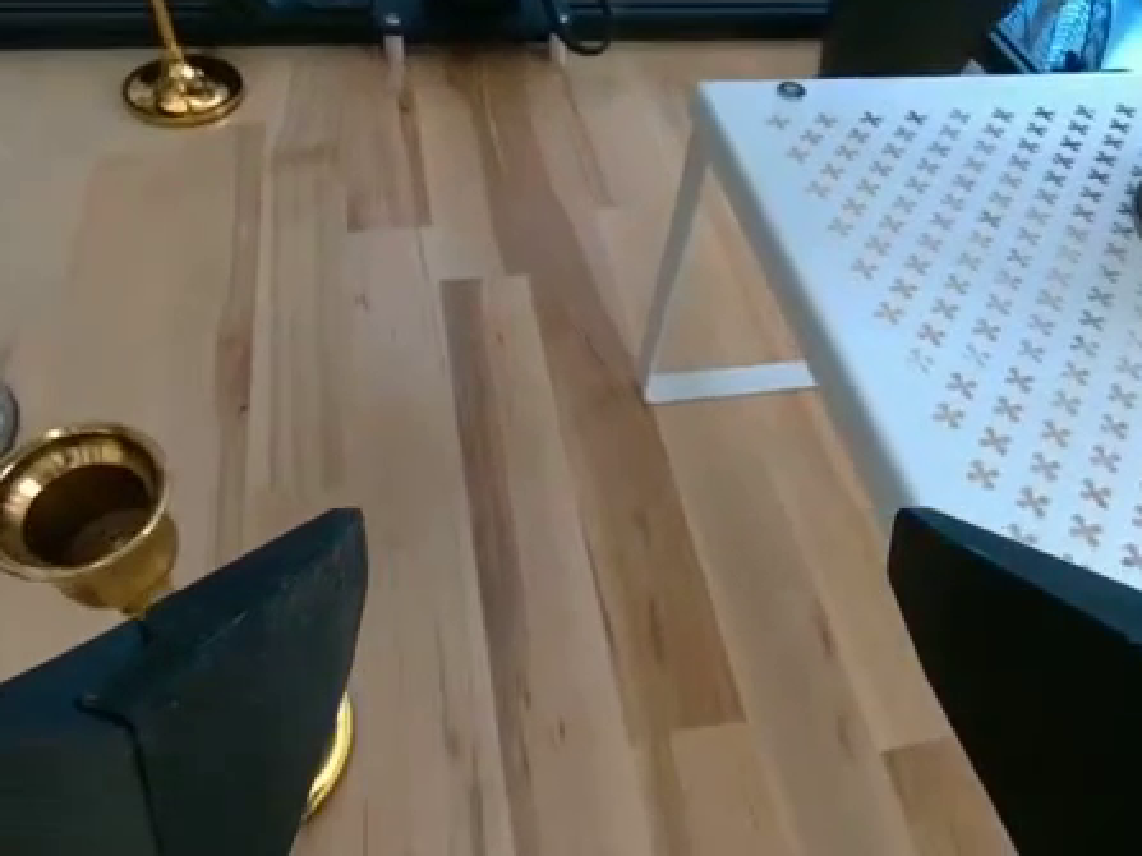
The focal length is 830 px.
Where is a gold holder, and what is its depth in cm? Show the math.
Location: (72, 522)
Endpoints: (62, 592), (101, 425)
Size in the image = sqrt((101 - 62)**2 + (592 - 425)**2) = 171 px
True size ~ 3.2 cm
Distance = focal length * true size / size in the image = 830 * 3.2 / 171 = 15.5 cm
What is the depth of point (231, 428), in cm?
35.0
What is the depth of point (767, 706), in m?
0.298
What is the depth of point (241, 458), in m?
0.341
